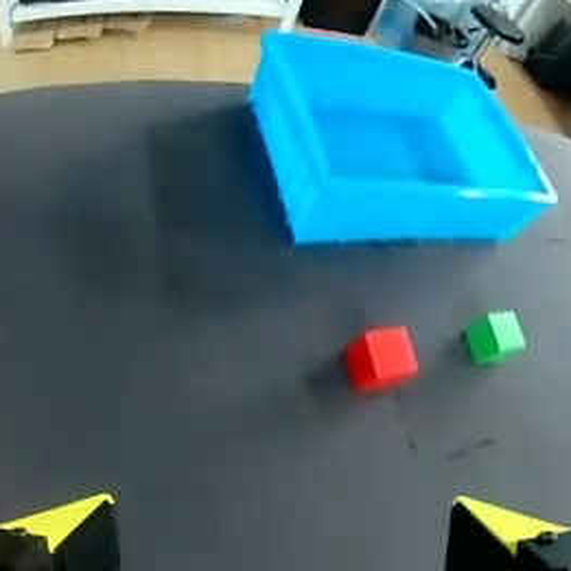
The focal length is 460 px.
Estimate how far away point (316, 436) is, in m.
0.267
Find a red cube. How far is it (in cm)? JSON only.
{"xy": [379, 359], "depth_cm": 26.6}
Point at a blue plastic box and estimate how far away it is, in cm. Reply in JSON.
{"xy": [388, 145], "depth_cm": 38.5}
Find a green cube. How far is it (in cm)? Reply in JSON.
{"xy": [495, 335], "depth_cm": 30.1}
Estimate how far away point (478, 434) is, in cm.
29.8
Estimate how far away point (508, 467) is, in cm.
29.5
